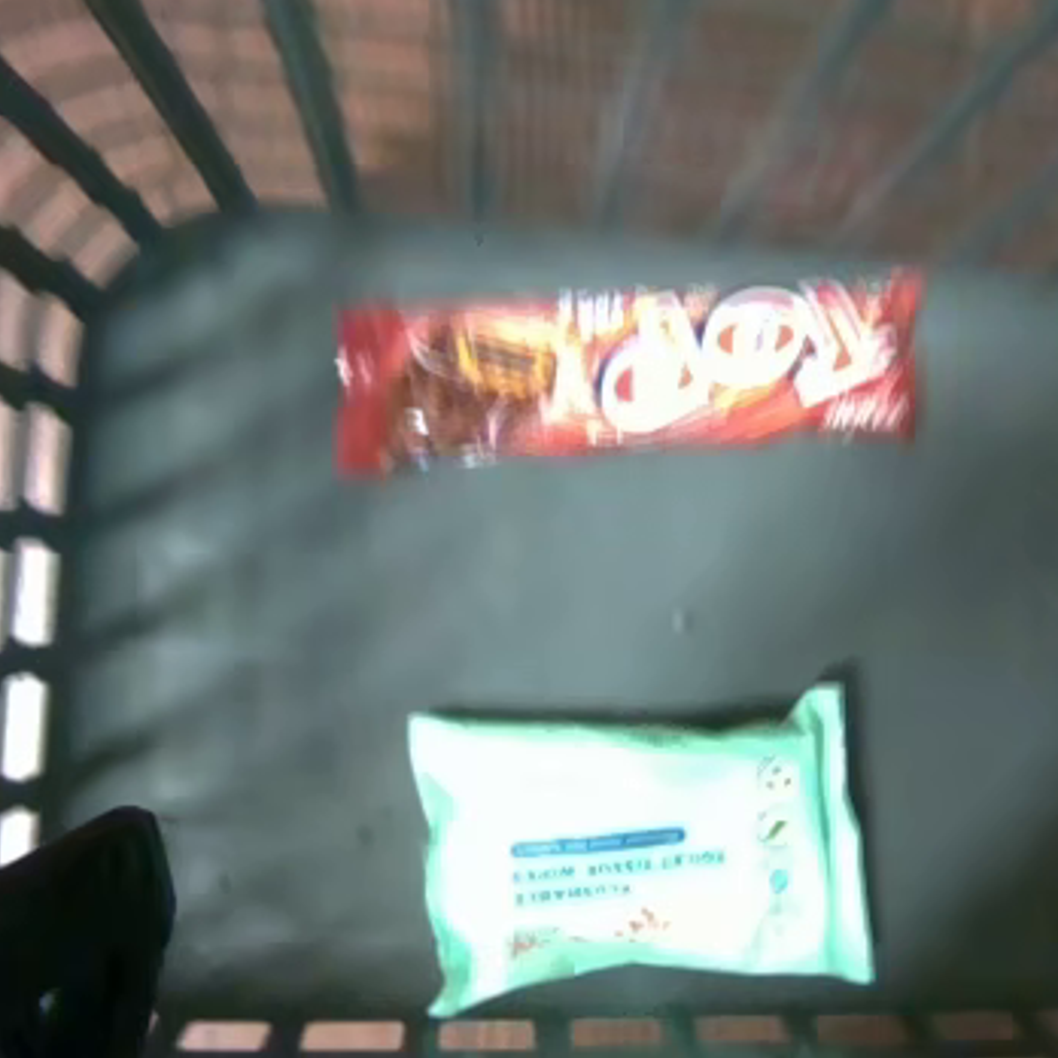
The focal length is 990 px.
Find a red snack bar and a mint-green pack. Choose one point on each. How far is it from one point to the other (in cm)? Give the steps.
Red snack bar: at (624, 381), depth ≈ 29.4 cm
Mint-green pack: at (639, 852), depth ≈ 28.1 cm
Offset in the image plane ≈ 13.6 cm
Depth offset = 29.4 - 28.1 = 1.3 cm
Distance = √(offset in the image plane² + depth offset²) = √(13.6² + 1.3²) = 13.7 cm
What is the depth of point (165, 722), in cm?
28.5
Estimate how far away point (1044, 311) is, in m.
0.325
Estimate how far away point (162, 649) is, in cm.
28.5
